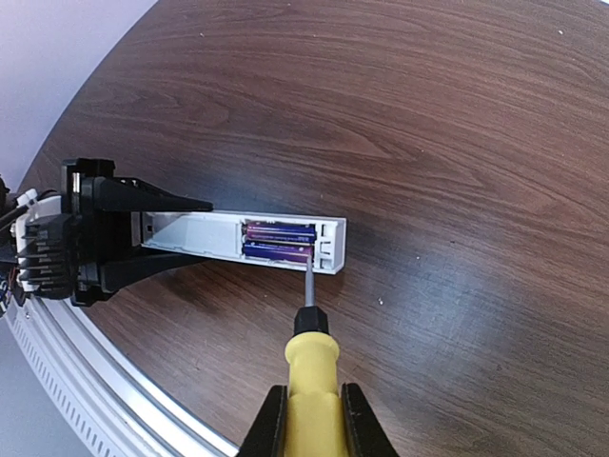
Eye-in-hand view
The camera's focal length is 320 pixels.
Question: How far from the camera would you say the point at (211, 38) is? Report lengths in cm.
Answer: ~41.0cm

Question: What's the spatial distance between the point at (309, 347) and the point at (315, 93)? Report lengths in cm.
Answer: ~27.6cm

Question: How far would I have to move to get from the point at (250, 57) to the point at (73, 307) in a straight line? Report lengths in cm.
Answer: ~37.3cm

